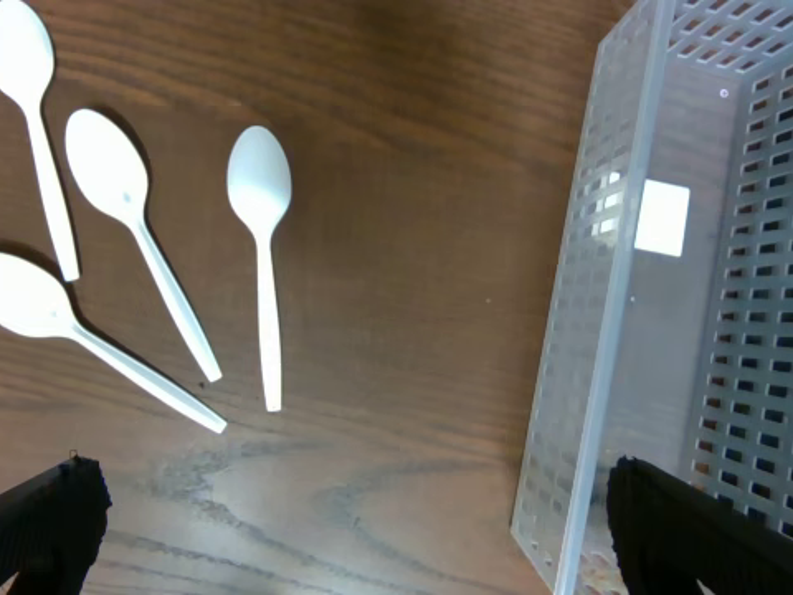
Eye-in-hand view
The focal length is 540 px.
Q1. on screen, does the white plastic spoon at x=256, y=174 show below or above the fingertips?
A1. In the image, the white plastic spoon at x=256, y=174 is above the fingertips.

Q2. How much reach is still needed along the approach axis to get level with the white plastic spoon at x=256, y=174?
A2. The white plastic spoon at x=256, y=174 is 24.4 cm ahead.

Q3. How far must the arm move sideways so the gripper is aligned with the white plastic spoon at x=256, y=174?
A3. From here, 5.5 cm to the left.

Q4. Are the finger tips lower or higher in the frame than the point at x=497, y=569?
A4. In the frame, the finger tips appear higher than the point at x=497, y=569.

